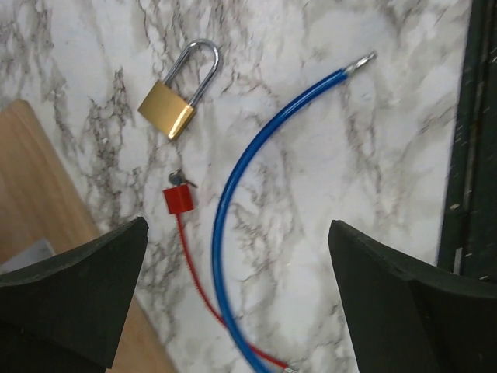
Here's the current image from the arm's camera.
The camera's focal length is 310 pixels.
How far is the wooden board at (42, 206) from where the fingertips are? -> 36.8 cm
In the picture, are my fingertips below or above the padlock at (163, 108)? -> below
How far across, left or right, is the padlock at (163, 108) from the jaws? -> 9.4 cm to the left
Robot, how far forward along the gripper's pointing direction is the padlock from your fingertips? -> 21.4 cm
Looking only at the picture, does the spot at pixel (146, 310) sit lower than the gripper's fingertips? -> yes
